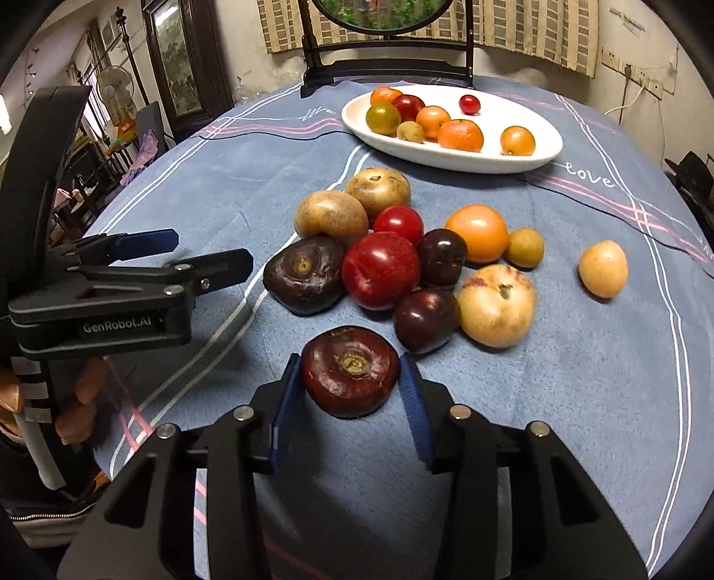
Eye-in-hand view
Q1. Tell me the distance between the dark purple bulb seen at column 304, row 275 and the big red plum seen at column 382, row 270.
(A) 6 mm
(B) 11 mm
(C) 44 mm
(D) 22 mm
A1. (C) 44 mm

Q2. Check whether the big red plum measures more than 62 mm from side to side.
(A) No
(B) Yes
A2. (A) No

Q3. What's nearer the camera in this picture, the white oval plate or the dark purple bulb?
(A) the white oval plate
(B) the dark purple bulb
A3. (B) the dark purple bulb

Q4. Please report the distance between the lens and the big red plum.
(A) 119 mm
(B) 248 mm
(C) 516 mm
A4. (A) 119 mm

